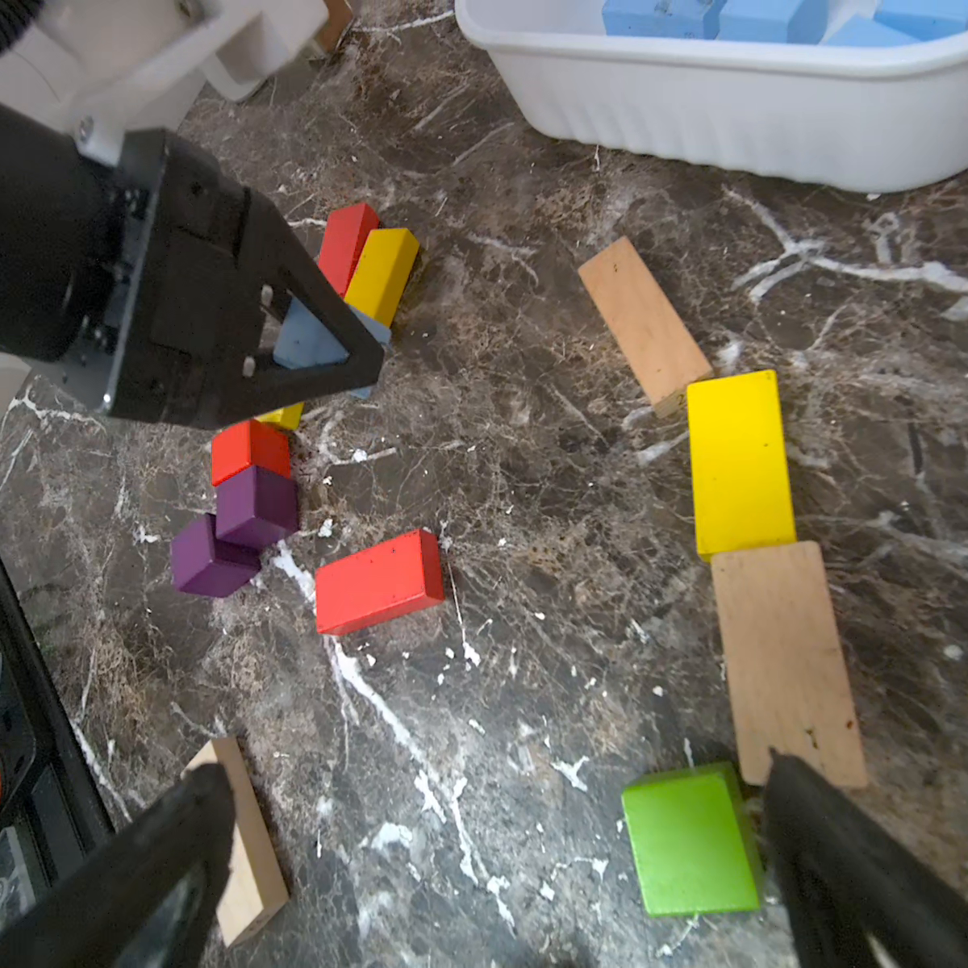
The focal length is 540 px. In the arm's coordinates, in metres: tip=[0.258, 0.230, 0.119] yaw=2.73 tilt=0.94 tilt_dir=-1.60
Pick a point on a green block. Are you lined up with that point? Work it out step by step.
Green block: at (690, 837)
Where the gripper would land if lowered vertically: (640, 755)
Error right in the picture ≈ 0.018 m
Error up in the picture ≈ -0.017 m
Picture right, in the arm's axes = (cos(yaw), sin(yaw)) = (cos(2.73), sin(2.73)) = (-0.916, 0.400)
Picture up, in the arm's axes = (-sin(yaw), cos(yaw)) = (-0.400, -0.916)
Move = error right × picture right + error up × picture up = 0.018 × (-0.916, 0.400) + (-0.017) × (-0.400, -0.916) = (-0.010, 0.023) m
Goal = tip + move = (0.258, 0.230) + (-0.010, 0.023) = (0.248, 0.253) m
Distance to move = √((-0.010)² + 0.023²) = 0.025 m
Lined up (within 0.02 m)? 0.025 ≥ 0.02, so no
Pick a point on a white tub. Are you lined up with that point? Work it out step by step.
White tub: at (772, 117)
Where the gripper would land if lowered vertically: (640, 755)
Error right in the picture ≈ 0.073 m
Error up in the picture ≈ 0.193 m
Picture right, in the arm's axes = (cos(yaw), sin(yaw)) = (cos(2.73), sin(2.73)) = (-0.916, 0.400)
Picture up, in the arm's axes = (-sin(yaw), cos(yaw)) = (-0.400, -0.916)
Move = error right × picture right + error up × picture up = 0.073 × (-0.916, 0.400) + 0.193 × (-0.400, -0.916) = (-0.144, -0.148) m
Goal = tip + move = (0.258, 0.230) + (-0.144, -0.148) = (0.114, 0.082) m
Distance to move = √((-0.144)² + (-0.148)²) = 0.206 m
Lined up (within 0.02 m)? 0.206 ≥ 0.02, so no
